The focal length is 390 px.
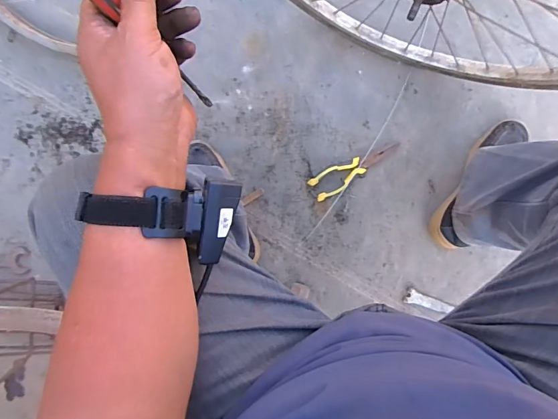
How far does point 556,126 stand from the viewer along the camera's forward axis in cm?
75.4

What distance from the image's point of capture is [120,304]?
0.868 ft

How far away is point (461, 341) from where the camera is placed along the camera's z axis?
34.9 cm

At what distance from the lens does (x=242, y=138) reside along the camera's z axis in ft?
2.567

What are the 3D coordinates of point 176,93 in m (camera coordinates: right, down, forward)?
(-0.072, -0.082, 0.277)

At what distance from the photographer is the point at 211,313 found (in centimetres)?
35.4

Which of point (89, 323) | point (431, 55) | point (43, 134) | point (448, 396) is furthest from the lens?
point (43, 134)

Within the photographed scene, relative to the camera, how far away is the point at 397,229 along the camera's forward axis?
0.792 meters

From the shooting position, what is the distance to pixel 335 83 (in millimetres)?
770

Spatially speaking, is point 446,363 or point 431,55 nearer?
point 446,363

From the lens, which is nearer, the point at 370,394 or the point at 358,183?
the point at 370,394

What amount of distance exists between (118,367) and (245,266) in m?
0.172

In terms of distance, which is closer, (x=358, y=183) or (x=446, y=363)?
(x=446, y=363)

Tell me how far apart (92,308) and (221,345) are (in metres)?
0.127

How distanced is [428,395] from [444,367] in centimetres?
3.1

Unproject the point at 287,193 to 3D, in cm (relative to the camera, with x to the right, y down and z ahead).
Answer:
(1.7, -3.3, 79.1)

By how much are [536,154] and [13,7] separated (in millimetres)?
943

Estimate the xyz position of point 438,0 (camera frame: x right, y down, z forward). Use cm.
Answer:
(18.4, -24.2, 45.5)

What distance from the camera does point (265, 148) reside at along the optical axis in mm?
785

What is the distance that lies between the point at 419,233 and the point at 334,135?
0.852ft

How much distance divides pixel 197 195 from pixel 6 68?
2.300 ft

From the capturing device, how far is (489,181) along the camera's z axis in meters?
0.636

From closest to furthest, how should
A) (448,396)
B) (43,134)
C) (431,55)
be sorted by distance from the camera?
(448,396)
(431,55)
(43,134)
